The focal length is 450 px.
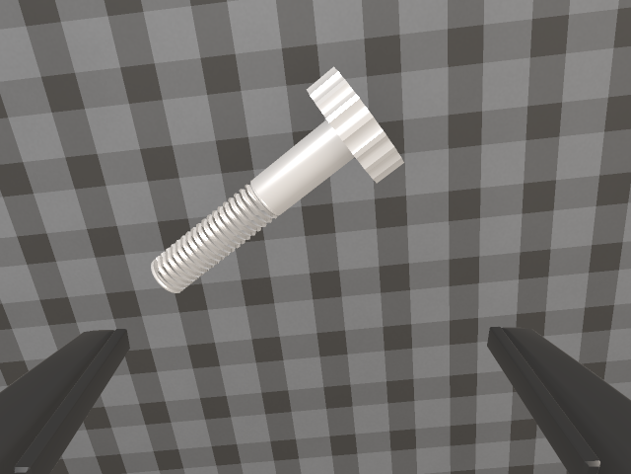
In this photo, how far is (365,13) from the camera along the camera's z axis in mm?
96

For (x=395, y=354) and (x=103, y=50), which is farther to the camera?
(x=395, y=354)

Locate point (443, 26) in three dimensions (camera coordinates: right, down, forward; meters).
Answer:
(0.028, -0.046, 0.097)

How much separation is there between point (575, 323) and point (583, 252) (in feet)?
0.07

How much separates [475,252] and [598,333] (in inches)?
1.74

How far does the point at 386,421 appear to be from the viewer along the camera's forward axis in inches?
5.26

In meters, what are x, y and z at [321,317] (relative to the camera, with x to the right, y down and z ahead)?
(0.002, 0.022, 0.122)

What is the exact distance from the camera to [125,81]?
10.1 cm

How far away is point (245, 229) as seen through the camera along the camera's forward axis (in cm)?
9.7

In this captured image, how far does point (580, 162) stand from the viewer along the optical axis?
0.351 ft

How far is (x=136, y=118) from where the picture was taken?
0.340 feet

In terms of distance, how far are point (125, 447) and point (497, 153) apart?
0.444ft

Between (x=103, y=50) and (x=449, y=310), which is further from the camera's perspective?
(x=449, y=310)

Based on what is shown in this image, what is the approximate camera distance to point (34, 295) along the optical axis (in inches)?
4.69

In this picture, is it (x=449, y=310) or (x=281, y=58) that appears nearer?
(x=281, y=58)

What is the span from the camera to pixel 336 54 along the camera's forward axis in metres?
0.10

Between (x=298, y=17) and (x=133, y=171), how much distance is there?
0.05 meters
